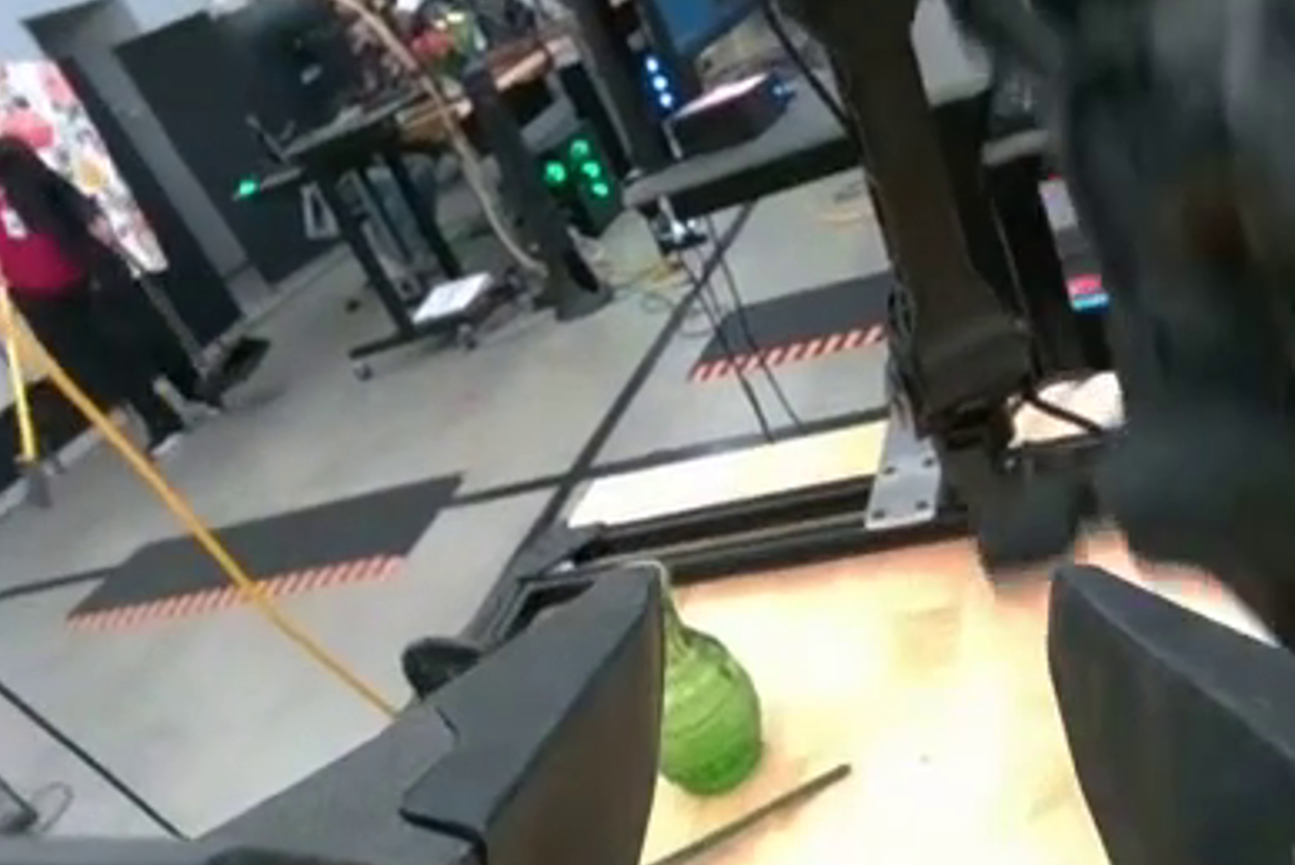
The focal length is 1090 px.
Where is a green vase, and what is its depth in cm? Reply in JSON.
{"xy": [712, 703], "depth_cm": 58.9}
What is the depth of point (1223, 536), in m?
0.307
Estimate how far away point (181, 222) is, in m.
5.307
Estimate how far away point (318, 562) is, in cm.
325.8
